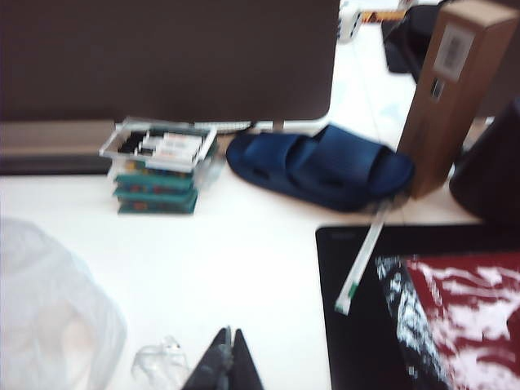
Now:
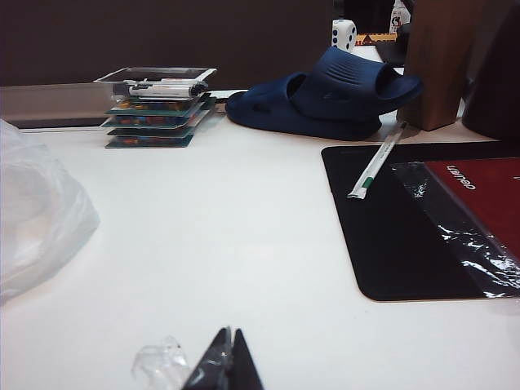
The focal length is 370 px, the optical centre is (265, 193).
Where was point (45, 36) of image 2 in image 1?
[39, 75]
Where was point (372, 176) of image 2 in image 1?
[357, 281]
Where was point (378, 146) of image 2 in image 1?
[366, 229]
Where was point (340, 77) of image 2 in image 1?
[335, 166]
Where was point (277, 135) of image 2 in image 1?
[276, 200]
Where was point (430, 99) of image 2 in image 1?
[420, 176]
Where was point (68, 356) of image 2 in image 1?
out of view
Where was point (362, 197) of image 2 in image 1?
[346, 312]
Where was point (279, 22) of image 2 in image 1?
[279, 67]
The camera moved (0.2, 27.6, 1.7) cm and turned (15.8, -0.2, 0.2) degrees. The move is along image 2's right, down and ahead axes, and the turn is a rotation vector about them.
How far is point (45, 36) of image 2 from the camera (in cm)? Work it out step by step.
Match in image 1: (39, 75)
Lens distortion: small
With the camera's turn undone = (39, 75) rotated by (-15.8, 0.2, -0.2) degrees = (51, 182)
Disparity in y = 182 - 36 = 146 px
Pixels from centre = 182 - 193 = -11 px
Depth = (focal length · move down - pixels from centre · move ahead) / disparity = (370 · 27.6 - (-11) · 1.7) / 146 = (10212 - (-18.7)) / 146 = 10230.7 / 146 = 70.1 cm
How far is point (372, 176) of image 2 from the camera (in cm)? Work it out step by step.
Match in image 1: (357, 281)
Lens distortion: small
With the camera's turn undone = (357, 281) rotated by (-15.8, 0.2, -0.2) degrees = (370, 399)
Disparity in y = 399 - 176 = 223 px
Pixels from centre = 399 - 193 = 206 px
Depth = (focal length · move down - pixels from centre · move ahead) / disparity = (370 · 27.6 - 206 · 1.7) / 223 = (10212 - 350.2) / 223 = 9861.8 / 223 = 44.2 cm
